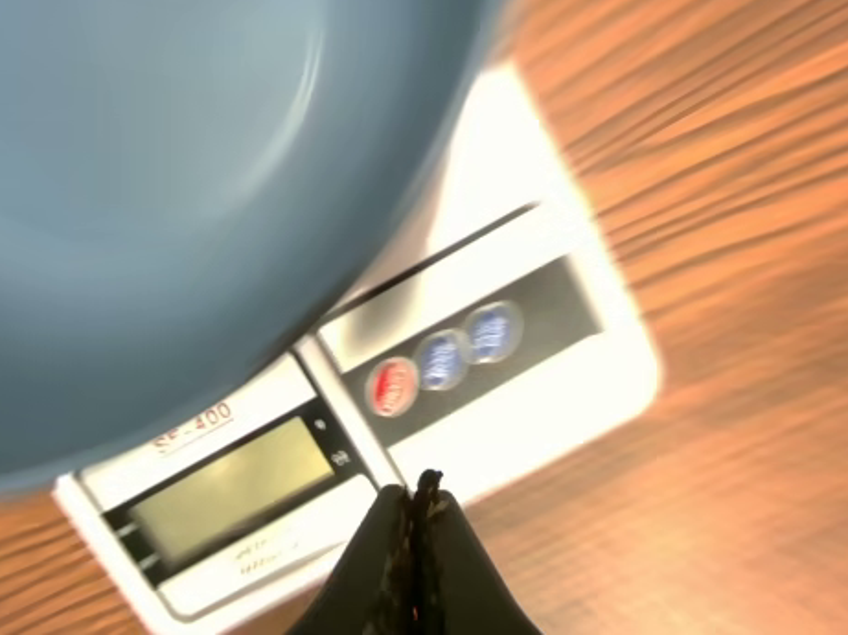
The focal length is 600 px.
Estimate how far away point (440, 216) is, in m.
0.148
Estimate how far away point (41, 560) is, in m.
0.175
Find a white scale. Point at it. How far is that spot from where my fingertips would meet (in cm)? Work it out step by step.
Where the fingertips would meet: pixel (417, 516), depth ≈ 9.5 cm
White scale: pixel (477, 361), depth ≈ 15.4 cm
Ahead = object depth - fingertip depth = 15.4 - 9.5 = 5.9 cm
Right of the fingertips ≈ 1.5 cm
Down from the fingertips ≈ -1.9 cm
Total distance = √(ahead² + right² + down²) = √(5.9² + 1.5² + (-1.9)²) = 6.4 cm
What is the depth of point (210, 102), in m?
0.135
